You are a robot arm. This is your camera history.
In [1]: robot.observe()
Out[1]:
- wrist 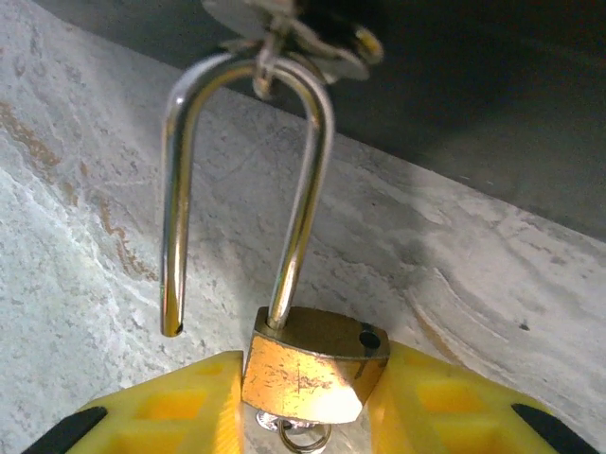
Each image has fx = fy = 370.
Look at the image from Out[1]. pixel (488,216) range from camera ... 9.2 cm
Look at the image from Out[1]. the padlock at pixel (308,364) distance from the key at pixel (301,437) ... 3.6 cm
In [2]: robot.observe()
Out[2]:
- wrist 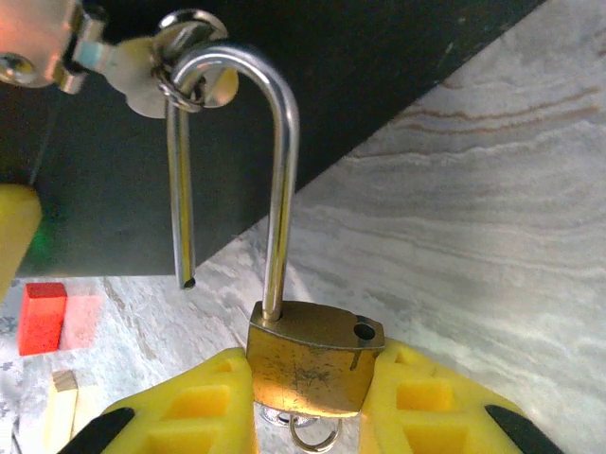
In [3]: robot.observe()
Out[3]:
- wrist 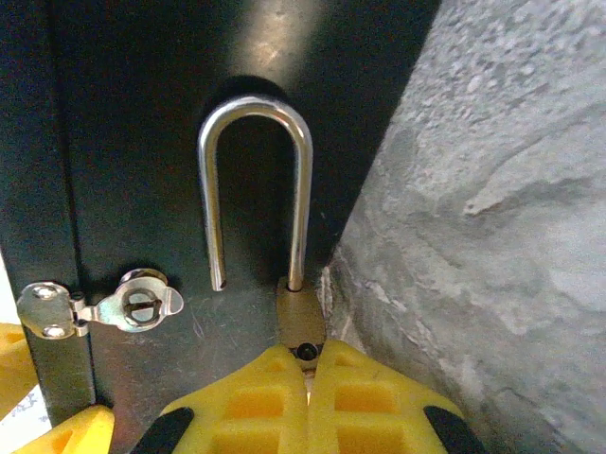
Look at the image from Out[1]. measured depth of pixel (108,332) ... 11.7 cm
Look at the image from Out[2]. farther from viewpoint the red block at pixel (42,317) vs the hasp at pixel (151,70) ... the red block
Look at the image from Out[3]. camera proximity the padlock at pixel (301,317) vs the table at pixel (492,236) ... the table
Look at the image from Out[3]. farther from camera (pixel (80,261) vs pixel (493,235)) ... pixel (80,261)
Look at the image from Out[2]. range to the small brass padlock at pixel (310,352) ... 7.7 cm
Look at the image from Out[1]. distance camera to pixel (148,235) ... 11.5 cm
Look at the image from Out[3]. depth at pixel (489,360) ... 6.6 cm
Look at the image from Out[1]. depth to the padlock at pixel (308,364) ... 7.8 cm
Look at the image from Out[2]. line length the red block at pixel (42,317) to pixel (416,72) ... 37.9 cm
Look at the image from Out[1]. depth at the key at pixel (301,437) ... 10.0 cm
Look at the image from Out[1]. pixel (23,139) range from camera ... 12.8 cm
